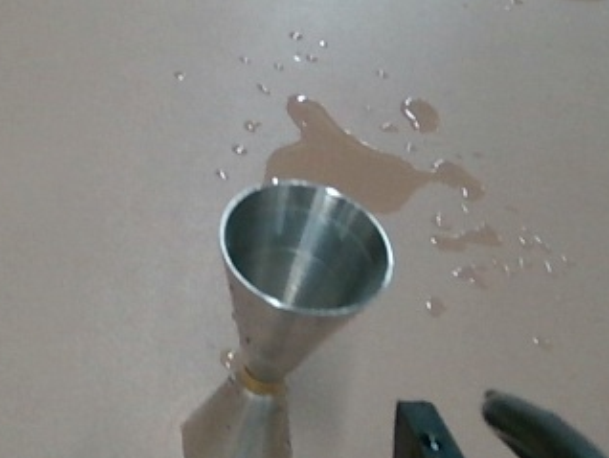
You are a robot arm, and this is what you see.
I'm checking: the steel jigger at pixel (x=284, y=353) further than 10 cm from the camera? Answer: Yes.
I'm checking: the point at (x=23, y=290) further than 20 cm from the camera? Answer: Yes.
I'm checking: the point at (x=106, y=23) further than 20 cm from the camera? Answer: Yes.
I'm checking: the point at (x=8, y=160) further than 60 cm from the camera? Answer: No.
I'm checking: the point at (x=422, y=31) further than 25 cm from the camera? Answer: Yes.
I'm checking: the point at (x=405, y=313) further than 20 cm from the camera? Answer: Yes.
